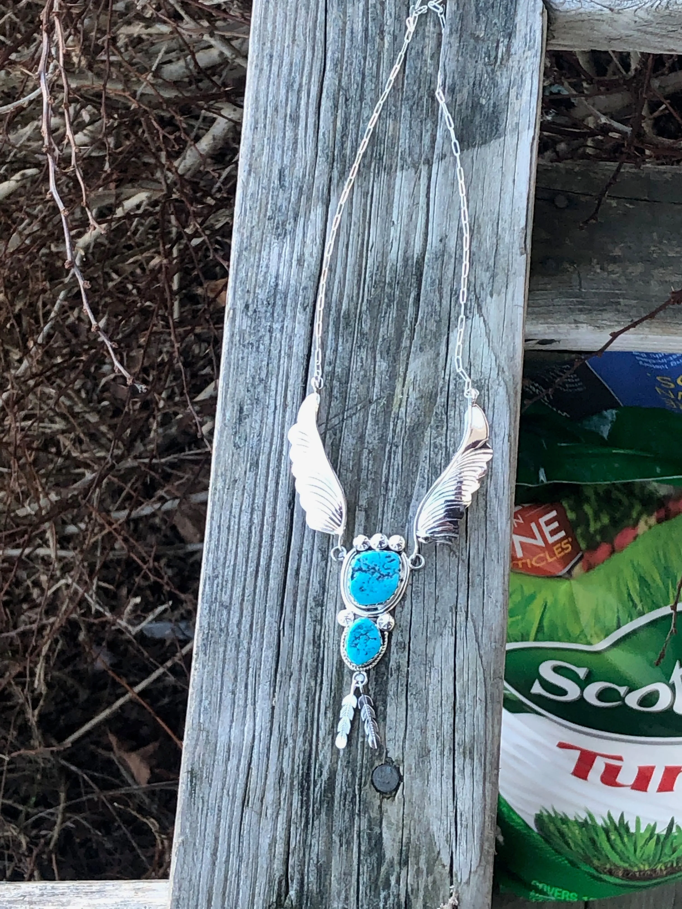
The silver feather dangle @ (364, 714) has a depth from the camera of 0.570 metres.
From the lens, the large turquoise stone @ (374, 576) is about 0.576 metres away.
In camera coordinates, the silver pendant @ (378, 553) has a depth of 0.580 metres.
The silver wing pendant @ (315, 472) sits 0.581 metres from the camera.
The Euclidean distance from the spot at (388, 589) to the silver wing pendant @ (315, 472) measures 0.063 metres.
